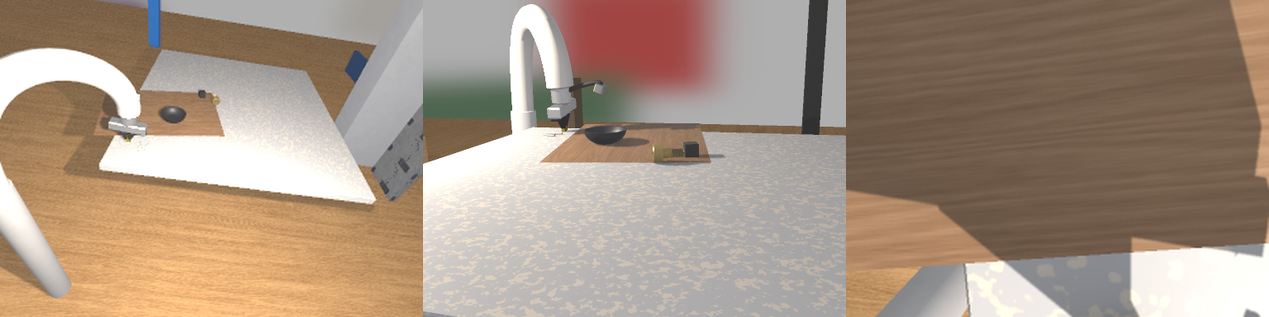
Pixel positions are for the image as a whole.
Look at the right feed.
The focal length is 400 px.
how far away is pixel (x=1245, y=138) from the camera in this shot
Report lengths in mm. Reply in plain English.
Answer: In camera coordinates, pixel (x=1245, y=138) has a depth of 106 millimeters.
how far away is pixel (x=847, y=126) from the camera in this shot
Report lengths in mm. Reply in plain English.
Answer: In camera coordinates, pixel (x=847, y=126) has a depth of 137 millimeters.
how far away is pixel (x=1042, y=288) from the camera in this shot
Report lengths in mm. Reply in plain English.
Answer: In camera coordinates, pixel (x=1042, y=288) has a depth of 142 millimeters.
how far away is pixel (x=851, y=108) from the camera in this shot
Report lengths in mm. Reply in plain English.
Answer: In camera coordinates, pixel (x=851, y=108) has a depth of 134 millimeters.
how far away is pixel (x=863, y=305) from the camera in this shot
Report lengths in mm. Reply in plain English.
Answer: In camera coordinates, pixel (x=863, y=305) has a depth of 1167 millimeters.
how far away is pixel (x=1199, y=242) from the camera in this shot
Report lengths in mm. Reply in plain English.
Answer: In camera coordinates, pixel (x=1199, y=242) has a depth of 121 millimeters.
